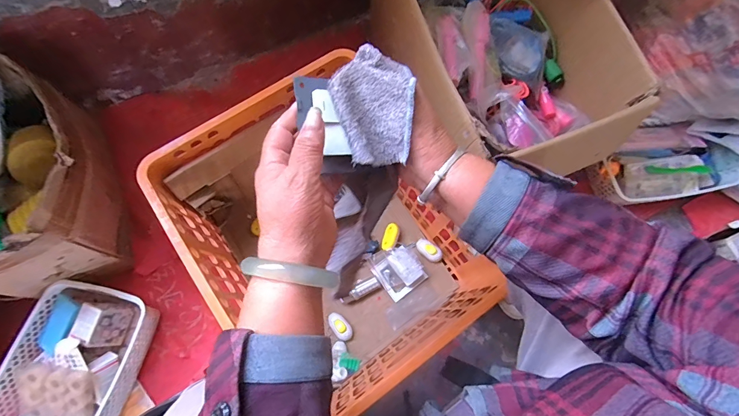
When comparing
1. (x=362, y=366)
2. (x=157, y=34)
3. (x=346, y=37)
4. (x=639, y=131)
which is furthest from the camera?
(x=346, y=37)

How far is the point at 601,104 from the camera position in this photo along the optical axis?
27.48 inches

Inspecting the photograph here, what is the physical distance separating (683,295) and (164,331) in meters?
0.827

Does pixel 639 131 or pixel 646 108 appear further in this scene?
pixel 639 131

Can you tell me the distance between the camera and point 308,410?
24.7cm

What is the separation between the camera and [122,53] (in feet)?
2.529

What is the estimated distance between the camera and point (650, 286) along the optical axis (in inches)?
10.50

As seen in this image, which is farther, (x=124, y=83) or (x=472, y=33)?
(x=124, y=83)

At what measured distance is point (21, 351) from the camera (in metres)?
0.660

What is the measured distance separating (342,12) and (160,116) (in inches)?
20.58

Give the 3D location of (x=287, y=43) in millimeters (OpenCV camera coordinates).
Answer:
(-215, -433, 964)

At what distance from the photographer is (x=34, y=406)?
64.8cm

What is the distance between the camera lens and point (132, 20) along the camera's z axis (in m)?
0.724

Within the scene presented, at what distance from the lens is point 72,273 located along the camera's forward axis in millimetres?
670

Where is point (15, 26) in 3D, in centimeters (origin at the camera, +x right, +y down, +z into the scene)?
(-61.5, -31.5, 63.6)

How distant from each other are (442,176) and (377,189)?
78mm

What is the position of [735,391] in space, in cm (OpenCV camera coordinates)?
(20.0, 10.0, 20.0)

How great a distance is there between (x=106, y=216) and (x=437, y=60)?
0.665 m

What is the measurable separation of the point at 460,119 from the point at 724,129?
0.651m

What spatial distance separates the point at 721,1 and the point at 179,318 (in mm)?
1133

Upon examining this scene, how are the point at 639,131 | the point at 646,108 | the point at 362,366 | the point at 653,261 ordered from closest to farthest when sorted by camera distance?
1. the point at 653,261
2. the point at 646,108
3. the point at 362,366
4. the point at 639,131

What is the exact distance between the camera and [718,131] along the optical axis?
0.795 meters
